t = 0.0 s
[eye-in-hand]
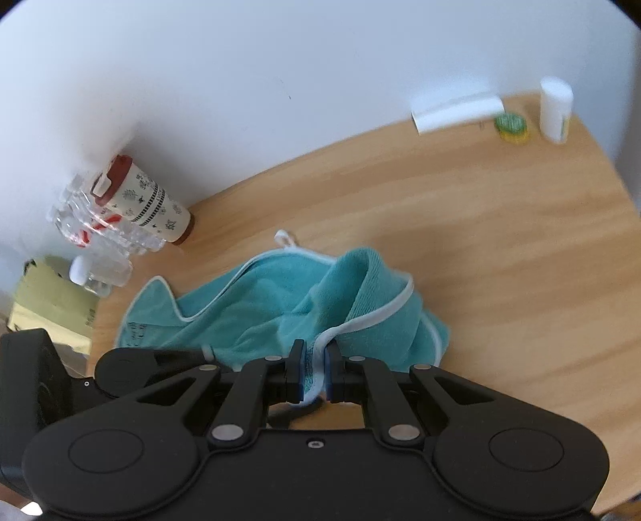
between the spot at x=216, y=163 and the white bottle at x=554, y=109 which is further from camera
spot at x=216, y=163
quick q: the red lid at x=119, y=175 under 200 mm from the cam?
No
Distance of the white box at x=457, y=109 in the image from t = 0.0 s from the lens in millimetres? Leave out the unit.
325
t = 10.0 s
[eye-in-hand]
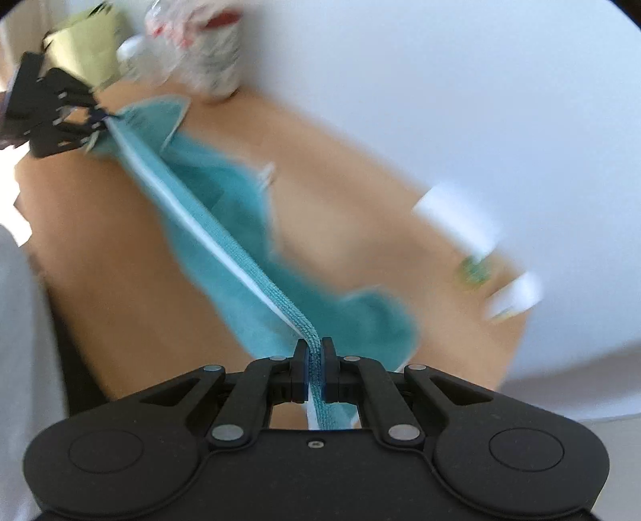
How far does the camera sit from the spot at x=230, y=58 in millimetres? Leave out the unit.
411
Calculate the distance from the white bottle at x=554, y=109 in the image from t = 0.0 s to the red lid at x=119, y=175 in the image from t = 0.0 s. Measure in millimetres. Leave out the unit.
572
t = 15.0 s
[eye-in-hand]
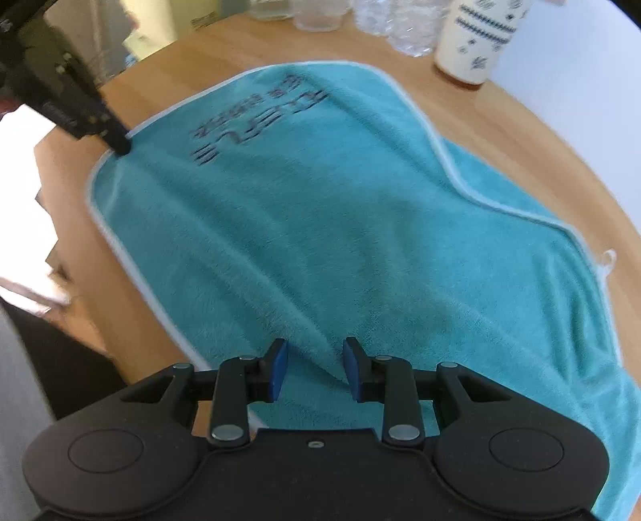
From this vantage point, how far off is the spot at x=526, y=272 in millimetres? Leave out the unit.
198
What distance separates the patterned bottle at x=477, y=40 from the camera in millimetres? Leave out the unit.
203
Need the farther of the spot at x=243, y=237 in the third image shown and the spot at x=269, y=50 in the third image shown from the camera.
spot at x=269, y=50 in the third image shown
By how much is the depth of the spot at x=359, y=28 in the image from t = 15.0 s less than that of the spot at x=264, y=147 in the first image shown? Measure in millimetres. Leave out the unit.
114
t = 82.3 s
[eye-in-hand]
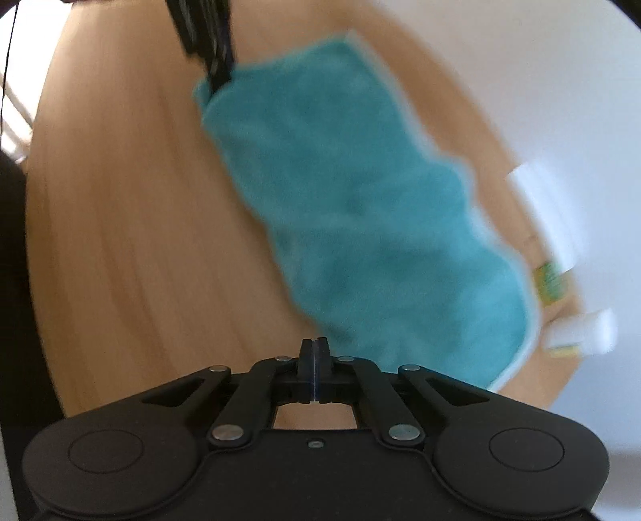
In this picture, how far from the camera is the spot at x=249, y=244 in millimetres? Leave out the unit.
178
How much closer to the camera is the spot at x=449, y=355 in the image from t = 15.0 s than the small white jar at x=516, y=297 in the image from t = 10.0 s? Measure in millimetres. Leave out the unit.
189
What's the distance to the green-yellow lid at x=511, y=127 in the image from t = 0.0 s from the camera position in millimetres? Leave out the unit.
284
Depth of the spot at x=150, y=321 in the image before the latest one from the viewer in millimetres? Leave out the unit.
185
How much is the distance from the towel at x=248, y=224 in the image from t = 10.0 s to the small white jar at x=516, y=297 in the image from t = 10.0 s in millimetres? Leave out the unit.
394
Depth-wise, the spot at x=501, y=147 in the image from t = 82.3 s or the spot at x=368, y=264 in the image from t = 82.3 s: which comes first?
spot at x=368, y=264 in the image from t = 82.3 s
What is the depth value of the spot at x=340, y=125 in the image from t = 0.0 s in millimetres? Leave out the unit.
383
